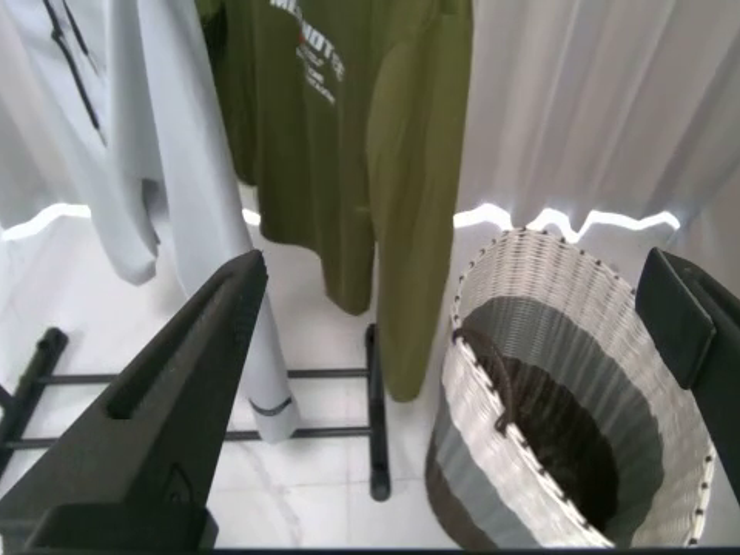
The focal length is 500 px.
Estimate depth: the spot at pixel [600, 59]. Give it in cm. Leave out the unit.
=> 120.7
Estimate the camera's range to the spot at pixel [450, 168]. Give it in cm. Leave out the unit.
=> 45.0
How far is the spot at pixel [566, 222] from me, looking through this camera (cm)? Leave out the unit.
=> 161.1
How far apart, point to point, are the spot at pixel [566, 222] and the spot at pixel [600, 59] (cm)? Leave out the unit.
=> 55.3
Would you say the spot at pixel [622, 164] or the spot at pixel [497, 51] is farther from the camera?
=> spot at pixel [622, 164]
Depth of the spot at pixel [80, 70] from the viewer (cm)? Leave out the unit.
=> 49.8
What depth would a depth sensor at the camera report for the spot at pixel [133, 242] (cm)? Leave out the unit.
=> 87.0
